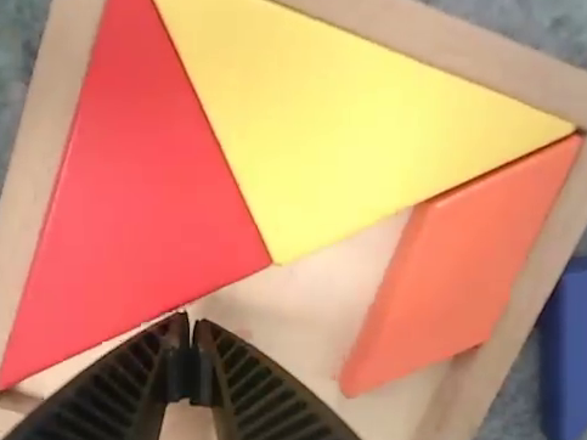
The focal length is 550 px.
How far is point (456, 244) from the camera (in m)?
0.12
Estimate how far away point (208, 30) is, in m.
0.11
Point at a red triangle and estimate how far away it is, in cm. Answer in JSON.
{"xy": [150, 229], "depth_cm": 11.9}
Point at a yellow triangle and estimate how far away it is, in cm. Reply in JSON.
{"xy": [342, 131], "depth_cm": 11.5}
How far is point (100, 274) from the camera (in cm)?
12.1
